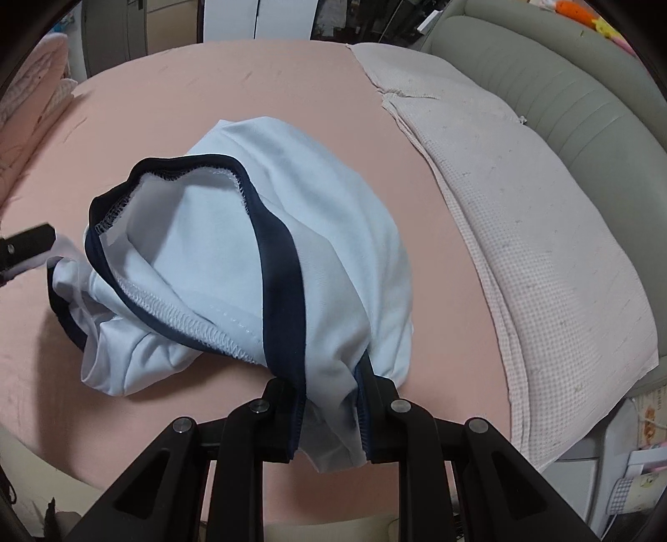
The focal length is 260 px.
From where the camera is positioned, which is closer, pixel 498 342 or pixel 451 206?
pixel 498 342

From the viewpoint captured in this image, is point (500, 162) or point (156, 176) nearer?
point (156, 176)

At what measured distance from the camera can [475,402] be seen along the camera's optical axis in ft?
0.626

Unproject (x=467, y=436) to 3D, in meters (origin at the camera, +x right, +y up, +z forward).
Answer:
(0.040, -0.043, 0.061)

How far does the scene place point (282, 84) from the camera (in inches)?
16.44

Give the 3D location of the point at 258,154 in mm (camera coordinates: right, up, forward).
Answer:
(-62, 114, 184)

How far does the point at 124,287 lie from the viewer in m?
0.126

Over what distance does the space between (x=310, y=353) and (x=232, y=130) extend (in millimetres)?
214

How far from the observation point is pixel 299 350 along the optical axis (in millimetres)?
103

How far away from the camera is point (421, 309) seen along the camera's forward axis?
0.733 ft

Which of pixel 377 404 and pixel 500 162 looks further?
pixel 500 162

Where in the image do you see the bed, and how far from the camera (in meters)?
(175, 109), 0.337 meters

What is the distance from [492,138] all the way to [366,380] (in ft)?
1.651

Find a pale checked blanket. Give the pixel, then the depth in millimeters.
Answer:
[542,249], 240 millimeters

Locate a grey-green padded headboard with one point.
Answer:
(584, 99)

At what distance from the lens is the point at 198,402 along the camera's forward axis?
0.167 meters

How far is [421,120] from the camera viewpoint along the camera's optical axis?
361 mm

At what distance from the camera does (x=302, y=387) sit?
97 millimetres

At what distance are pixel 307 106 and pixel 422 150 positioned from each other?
8.78 inches

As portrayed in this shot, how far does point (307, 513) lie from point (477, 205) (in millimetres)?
366
